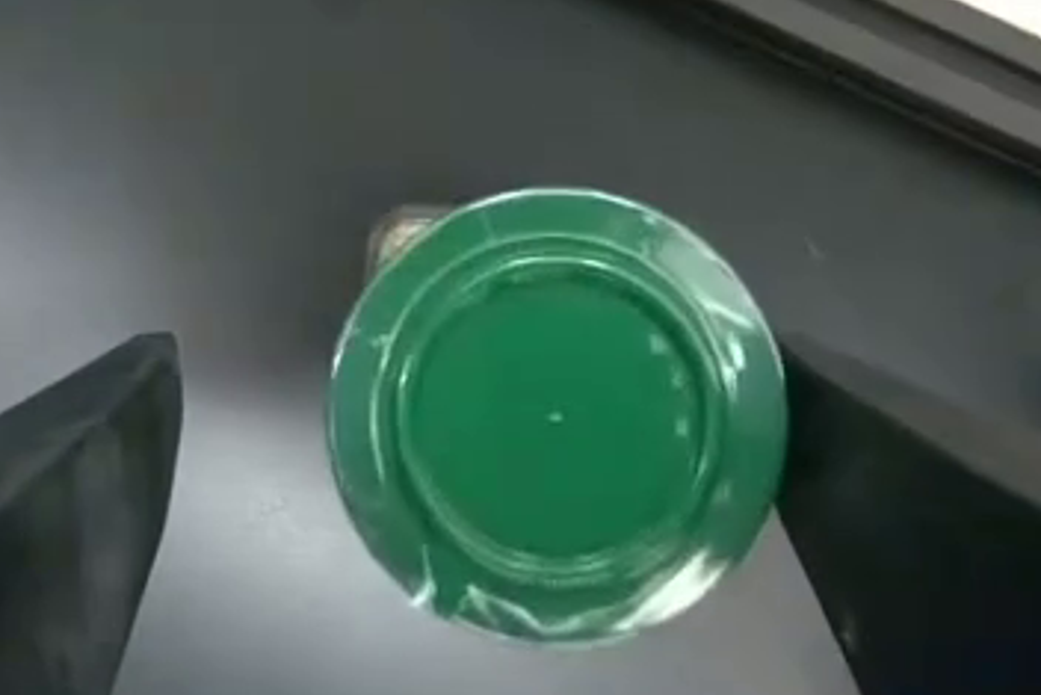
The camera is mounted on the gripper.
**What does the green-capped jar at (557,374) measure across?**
4cm

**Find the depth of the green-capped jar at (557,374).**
9cm

